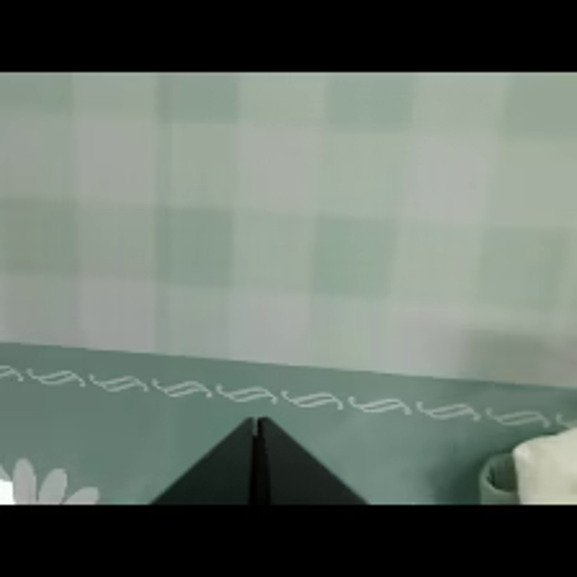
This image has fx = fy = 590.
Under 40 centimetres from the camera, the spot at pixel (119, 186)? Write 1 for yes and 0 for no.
1
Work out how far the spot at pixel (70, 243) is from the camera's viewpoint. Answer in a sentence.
The spot at pixel (70, 243) has a depth from the camera of 31.5 centimetres.
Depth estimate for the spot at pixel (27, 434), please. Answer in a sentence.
Seen from the camera, the spot at pixel (27, 434) lies at a depth of 35.2 centimetres.
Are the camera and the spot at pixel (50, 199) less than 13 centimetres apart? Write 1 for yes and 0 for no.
0
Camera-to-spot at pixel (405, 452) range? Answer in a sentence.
The distance from the camera to the spot at pixel (405, 452) is 33.2 centimetres.
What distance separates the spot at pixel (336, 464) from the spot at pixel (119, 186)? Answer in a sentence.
The spot at pixel (336, 464) and the spot at pixel (119, 186) are 19.4 centimetres apart.
